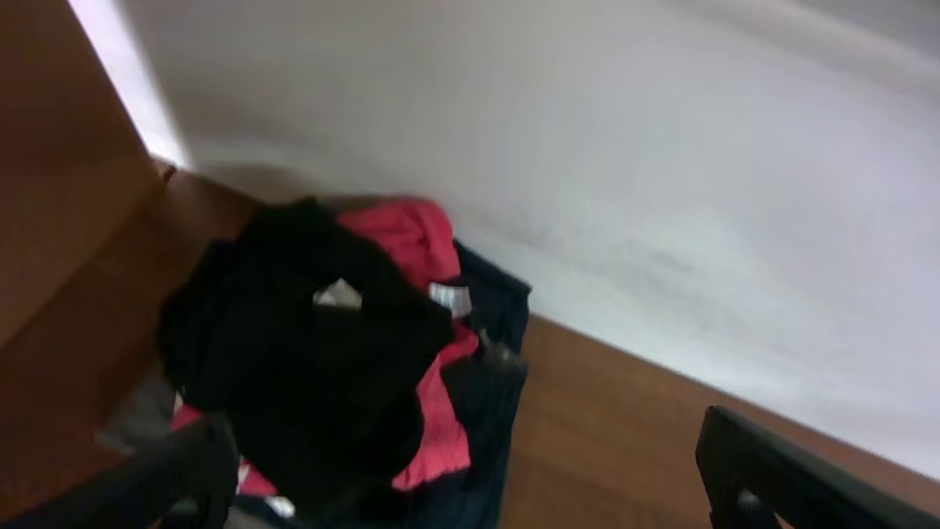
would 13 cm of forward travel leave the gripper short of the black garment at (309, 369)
Yes.
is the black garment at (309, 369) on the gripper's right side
No.
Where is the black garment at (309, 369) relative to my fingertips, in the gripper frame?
10.7 cm left / 12.9 cm down / 18.3 cm forward.
